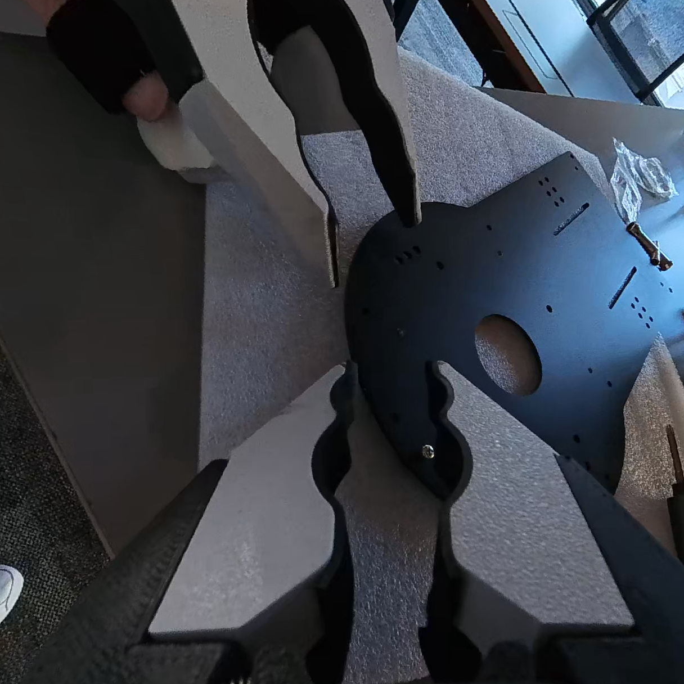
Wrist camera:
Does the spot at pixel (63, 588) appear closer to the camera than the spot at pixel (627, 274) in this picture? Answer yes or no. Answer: No.
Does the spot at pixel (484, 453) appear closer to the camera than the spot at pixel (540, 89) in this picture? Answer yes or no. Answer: Yes.
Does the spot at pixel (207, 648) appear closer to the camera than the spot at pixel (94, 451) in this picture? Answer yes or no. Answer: Yes.
